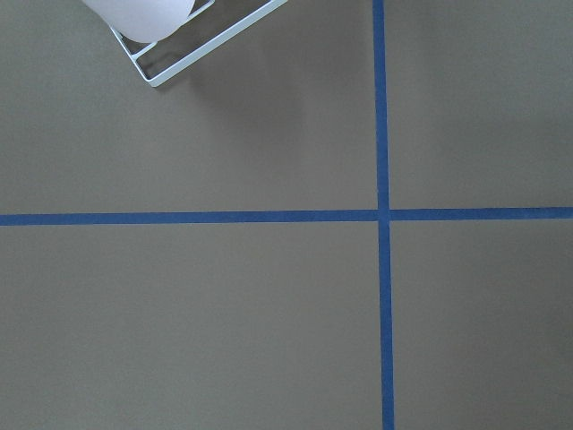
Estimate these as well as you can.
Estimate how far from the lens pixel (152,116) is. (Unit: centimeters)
38.0
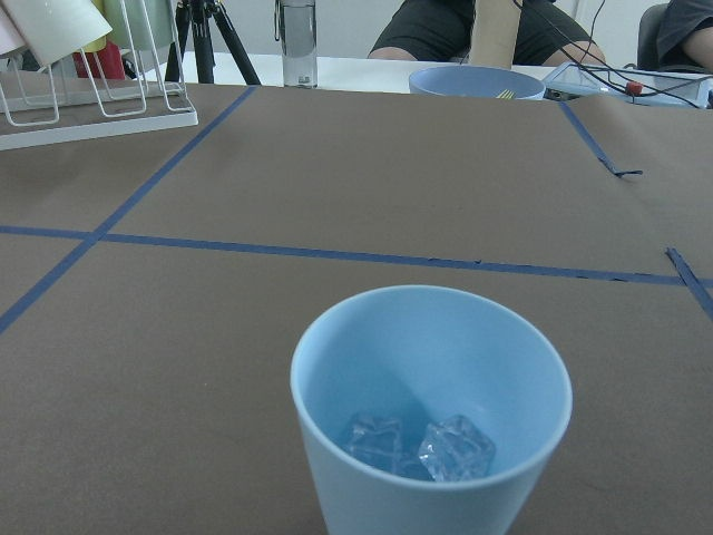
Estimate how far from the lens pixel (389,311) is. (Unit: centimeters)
17.8
